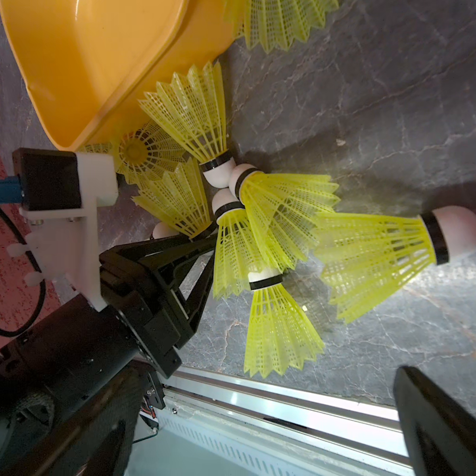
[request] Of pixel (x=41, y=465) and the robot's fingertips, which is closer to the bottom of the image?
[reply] pixel (x=41, y=465)
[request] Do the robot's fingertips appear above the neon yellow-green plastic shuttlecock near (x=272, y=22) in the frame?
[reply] no
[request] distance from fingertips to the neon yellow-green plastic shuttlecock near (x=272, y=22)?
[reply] roughly 179 mm
